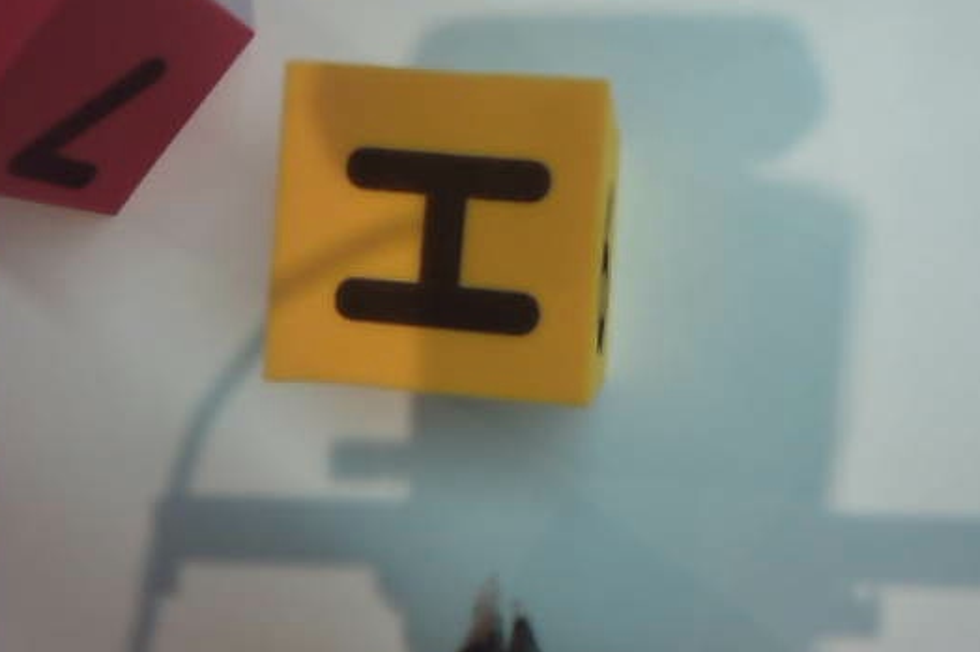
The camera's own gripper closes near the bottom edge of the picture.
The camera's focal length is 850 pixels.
fingertips to the red block @ 107,47 (metres): 0.126
